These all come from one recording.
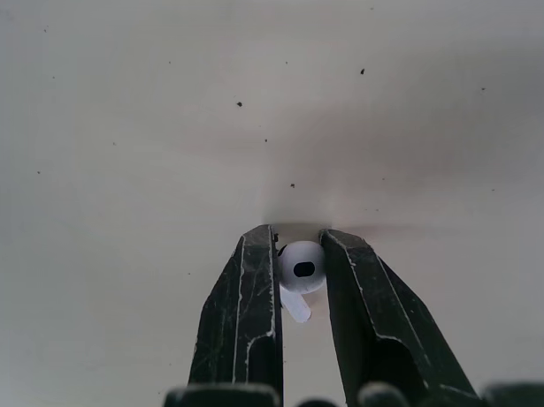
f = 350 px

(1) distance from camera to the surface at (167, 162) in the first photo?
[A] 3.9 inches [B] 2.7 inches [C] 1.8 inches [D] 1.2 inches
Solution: A
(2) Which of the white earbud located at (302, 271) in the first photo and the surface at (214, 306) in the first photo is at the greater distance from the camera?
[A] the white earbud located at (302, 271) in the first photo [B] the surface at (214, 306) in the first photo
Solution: A
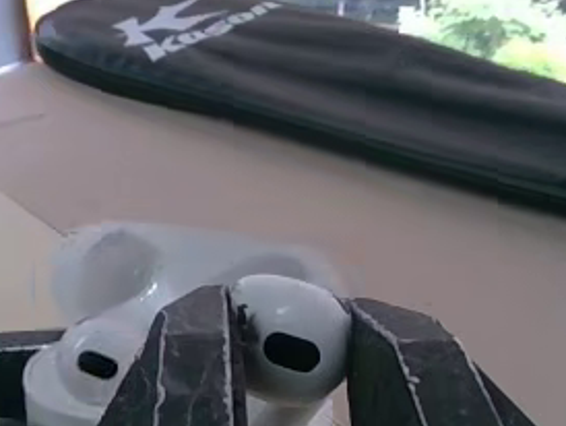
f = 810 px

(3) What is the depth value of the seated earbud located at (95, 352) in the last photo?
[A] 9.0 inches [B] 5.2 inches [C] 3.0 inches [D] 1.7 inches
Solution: B
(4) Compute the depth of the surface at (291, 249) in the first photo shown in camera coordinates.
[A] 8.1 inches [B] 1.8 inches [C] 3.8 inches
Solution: C
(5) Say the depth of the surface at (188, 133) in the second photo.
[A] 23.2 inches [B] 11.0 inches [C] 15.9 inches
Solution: A
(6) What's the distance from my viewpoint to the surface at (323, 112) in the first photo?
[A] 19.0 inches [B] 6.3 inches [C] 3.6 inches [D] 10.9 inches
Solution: C
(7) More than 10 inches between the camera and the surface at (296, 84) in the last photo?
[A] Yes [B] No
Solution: A
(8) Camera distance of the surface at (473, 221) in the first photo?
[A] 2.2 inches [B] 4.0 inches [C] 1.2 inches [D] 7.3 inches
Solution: B
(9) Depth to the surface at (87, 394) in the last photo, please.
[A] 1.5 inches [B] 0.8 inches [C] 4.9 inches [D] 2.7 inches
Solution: C
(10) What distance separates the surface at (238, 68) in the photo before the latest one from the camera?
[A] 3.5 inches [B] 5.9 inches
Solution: A
